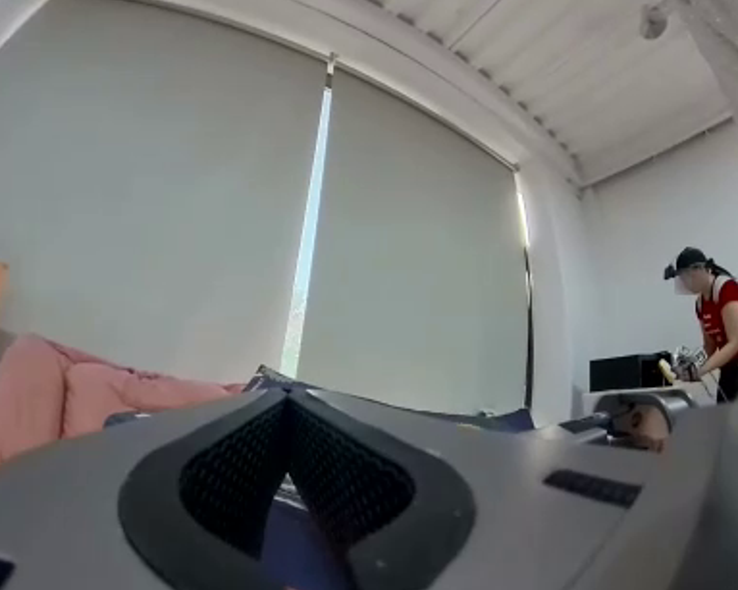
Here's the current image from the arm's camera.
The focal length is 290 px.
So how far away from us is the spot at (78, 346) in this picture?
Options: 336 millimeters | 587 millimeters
587 millimeters

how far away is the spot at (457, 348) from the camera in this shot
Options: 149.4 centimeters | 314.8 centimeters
149.4 centimeters

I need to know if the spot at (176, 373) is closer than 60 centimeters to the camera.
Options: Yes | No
No

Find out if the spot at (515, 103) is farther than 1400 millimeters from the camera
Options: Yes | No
Yes

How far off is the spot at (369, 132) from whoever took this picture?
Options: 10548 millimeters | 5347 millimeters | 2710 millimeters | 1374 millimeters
1374 millimeters

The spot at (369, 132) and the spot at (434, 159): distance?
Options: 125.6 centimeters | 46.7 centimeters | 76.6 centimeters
46.7 centimeters

